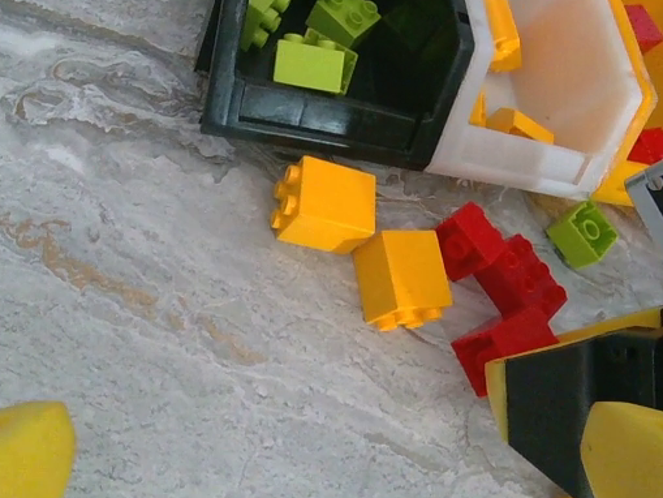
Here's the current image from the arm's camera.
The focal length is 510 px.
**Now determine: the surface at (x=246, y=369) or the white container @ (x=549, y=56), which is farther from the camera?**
The white container @ (x=549, y=56)

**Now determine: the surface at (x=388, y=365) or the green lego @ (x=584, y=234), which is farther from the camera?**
The green lego @ (x=584, y=234)

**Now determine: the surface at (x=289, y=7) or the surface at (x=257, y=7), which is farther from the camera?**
The surface at (x=289, y=7)

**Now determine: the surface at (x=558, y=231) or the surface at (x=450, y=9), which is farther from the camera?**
The surface at (x=558, y=231)

